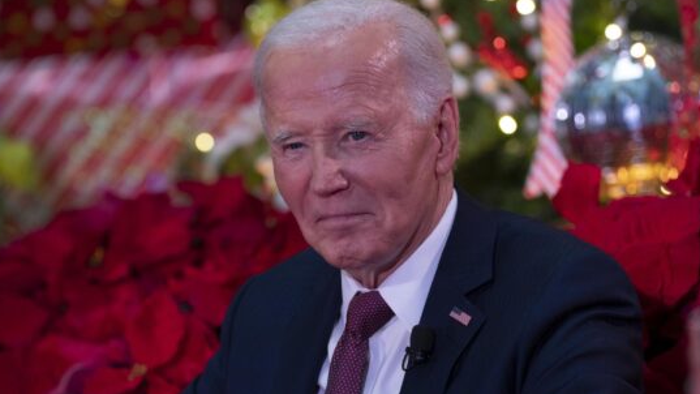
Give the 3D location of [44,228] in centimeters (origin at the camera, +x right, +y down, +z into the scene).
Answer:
(-48, 5, 439)

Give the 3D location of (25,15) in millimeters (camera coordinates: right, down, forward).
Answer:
(-1644, -921, 14249)

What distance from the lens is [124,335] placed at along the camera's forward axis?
3.91 meters

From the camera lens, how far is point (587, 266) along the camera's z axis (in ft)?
9.25

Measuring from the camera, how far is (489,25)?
6.42 metres

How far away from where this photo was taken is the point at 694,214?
3116 mm

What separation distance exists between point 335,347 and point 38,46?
36.7ft

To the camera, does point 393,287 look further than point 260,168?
No

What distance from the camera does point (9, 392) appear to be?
3928mm

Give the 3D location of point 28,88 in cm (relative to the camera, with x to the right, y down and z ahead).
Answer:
(-158, -53, 1381)

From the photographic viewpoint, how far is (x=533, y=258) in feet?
9.68

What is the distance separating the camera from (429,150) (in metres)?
3.08

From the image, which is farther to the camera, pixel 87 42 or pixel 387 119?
pixel 87 42

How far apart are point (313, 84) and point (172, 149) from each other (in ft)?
31.7

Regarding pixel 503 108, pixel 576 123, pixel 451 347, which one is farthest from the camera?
pixel 503 108

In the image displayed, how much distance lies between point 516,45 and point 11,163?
5.72m

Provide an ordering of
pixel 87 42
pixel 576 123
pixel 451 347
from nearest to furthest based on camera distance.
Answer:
pixel 451 347
pixel 576 123
pixel 87 42

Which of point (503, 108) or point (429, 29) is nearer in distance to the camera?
point (429, 29)

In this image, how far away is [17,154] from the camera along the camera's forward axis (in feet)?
41.9

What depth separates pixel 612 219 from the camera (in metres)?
3.28

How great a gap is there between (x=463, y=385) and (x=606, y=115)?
1.53m

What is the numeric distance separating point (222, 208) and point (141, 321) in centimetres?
51

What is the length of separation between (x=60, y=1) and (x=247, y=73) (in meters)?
1.63
